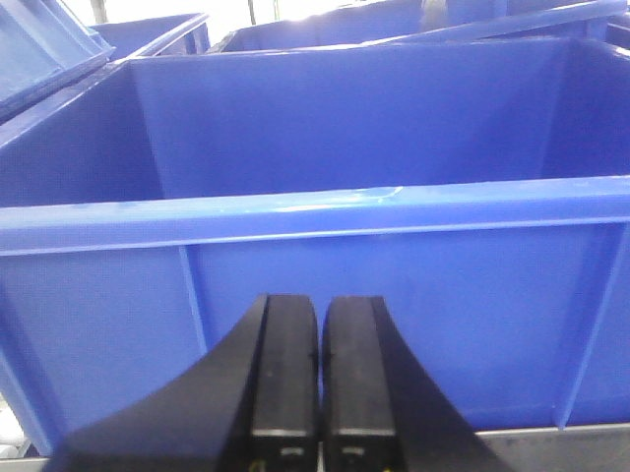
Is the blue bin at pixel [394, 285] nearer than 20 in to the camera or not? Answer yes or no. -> yes
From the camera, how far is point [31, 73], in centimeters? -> 42.9 cm
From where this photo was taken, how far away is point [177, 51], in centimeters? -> 77.7 cm
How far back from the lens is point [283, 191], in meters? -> 0.553 m
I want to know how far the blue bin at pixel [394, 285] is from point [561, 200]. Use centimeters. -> 8.0 cm
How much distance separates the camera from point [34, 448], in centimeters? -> 29.5 cm
